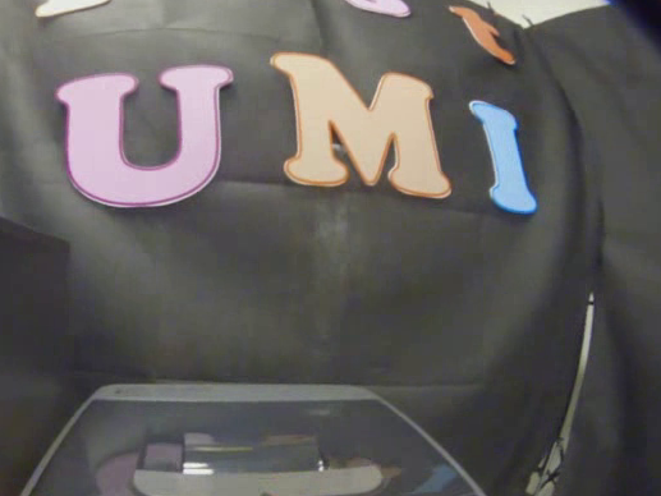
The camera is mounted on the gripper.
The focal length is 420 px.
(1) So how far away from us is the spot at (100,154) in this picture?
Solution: The camera is separated from the spot at (100,154) by 0.620 m.
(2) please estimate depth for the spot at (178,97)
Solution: The camera sees the spot at (178,97) at a depth of 0.678 m.
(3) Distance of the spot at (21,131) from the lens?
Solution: The spot at (21,131) appears at a camera distance of 0.595 m.
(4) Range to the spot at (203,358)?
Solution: Measured from the camera, the spot at (203,358) is 0.615 m away.
